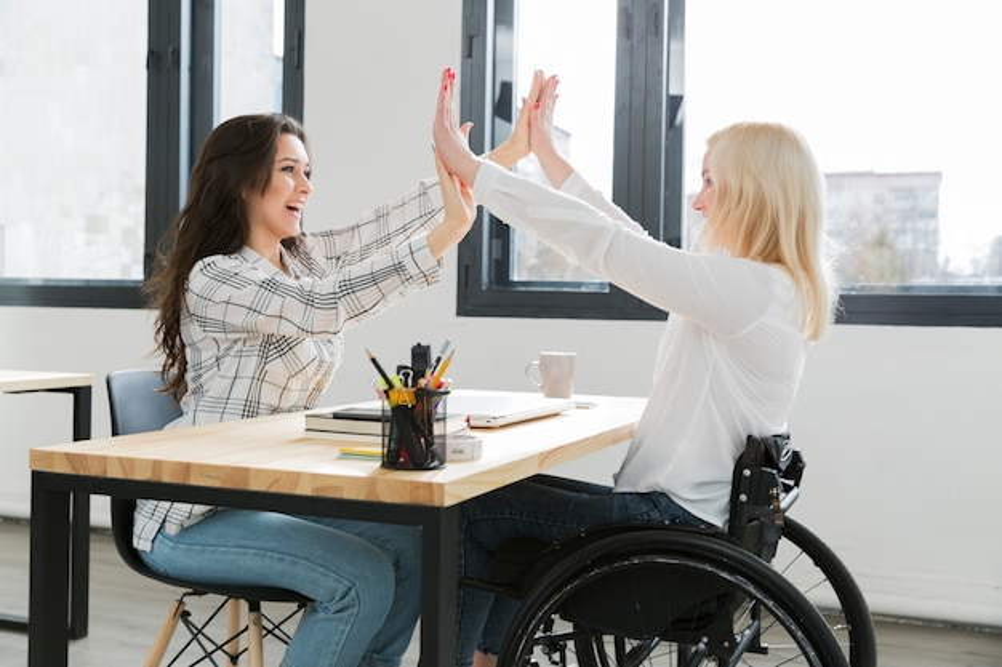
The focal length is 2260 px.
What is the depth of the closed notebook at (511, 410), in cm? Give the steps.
Edge pixels: (447, 407), (573, 407)
True size across the view ≈ 19.8 cm
Size in the image = 573 - 447 = 126 px
Depth = focal length * true size / size in the image = 2260 * 19.8 / 126 = 355.1 cm
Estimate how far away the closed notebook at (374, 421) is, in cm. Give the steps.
Edge pixels: (305, 420), (467, 420)
True size across the view ≈ 23.3 cm
Size in the image = 467 - 305 = 162 px
Depth = focal length * true size / size in the image = 2260 * 23.3 / 162 = 325.0 cm
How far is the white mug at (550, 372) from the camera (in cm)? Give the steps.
Edge pixels: (525, 374), (575, 374)
True size across the view ≈ 8.6 cm
Size in the image = 575 - 525 = 50 px
Depth = focal length * true size / size in the image = 2260 * 8.6 / 50 = 388.7 cm
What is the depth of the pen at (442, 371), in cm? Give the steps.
Edge pixels: (450, 349), (439, 390)
True size across the view ≈ 5.5 cm
Size in the image = sqrt((450 - 439)^2 + (390 - 349)^2) = 42 px
Depth = focal length * true size / size in the image = 2260 * 5.5 / 42 = 296.0 cm
